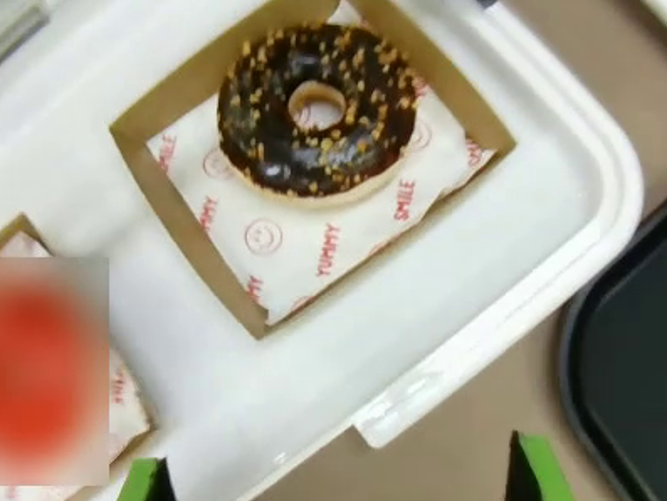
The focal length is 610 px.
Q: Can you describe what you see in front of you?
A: I see a white tray on a brown surface, holding an open cardboard box with a chocolate-glazed donut covered in golden sprinkles. Part of another lined box is at the left, where a blurred patch with a red area hides some of the view. A black object with a raised rim is at the right edge, and my green-tipped gripper fingers show at the bottom.
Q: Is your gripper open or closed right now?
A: My gripper is open, with its green-tipped fingers spread far apart at the bottom of the view.
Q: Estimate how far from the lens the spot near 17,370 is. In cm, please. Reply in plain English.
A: The camera is 25.9 centimeters from the spot near 17,370.
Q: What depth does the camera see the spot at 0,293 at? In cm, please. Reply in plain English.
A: That's 27.2 centimeters.
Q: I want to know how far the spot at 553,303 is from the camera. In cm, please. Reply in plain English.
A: Estimated at 25.3 centimeters.
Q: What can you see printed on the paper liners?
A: They are white with red smiley faces and red words such as "YUMMY" and "SMILE".
